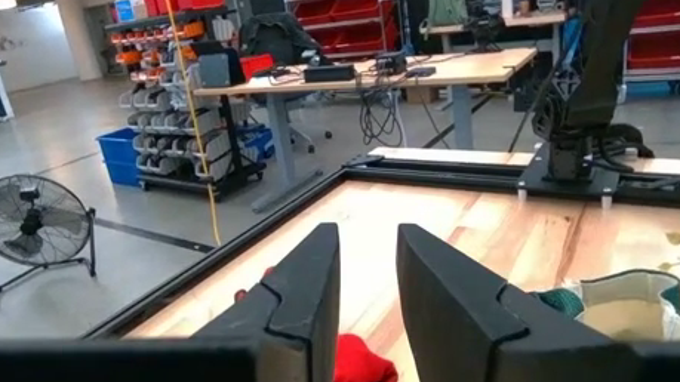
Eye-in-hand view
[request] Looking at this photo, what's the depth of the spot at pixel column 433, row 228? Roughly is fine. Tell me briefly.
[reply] Close to 0.7 m.
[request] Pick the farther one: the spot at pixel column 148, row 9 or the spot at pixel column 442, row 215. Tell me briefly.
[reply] The spot at pixel column 148, row 9, by depth.
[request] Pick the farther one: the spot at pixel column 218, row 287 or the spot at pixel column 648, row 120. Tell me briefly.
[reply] The spot at pixel column 648, row 120 lies farther out.
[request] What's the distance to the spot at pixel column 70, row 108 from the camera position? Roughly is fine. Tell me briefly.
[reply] 5.2 m or so.
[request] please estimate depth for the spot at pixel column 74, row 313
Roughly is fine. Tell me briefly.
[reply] The spot at pixel column 74, row 313 sits about 2.2 m away.
